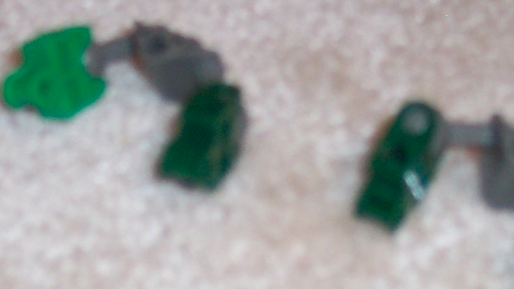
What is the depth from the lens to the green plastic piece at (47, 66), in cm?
37.5
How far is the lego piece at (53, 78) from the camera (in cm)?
37.5
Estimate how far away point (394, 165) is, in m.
0.352
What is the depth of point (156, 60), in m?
0.366
